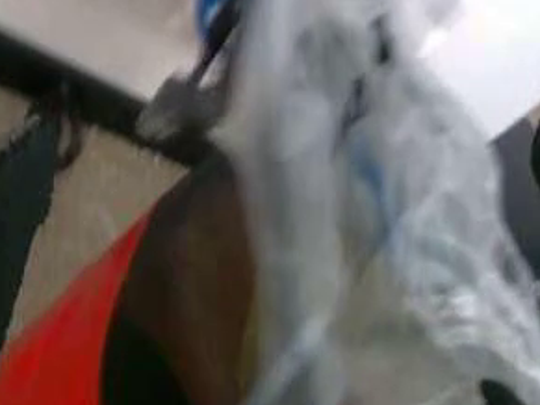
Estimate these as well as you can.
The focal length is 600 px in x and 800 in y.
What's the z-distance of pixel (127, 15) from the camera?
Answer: 54.1 centimetres
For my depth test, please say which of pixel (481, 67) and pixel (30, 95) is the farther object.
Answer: pixel (481, 67)
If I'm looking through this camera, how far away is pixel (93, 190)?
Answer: 58.2 centimetres
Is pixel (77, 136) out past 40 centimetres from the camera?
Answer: yes
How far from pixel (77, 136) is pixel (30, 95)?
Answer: 5.2 centimetres
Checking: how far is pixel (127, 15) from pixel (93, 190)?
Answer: 13.2 centimetres
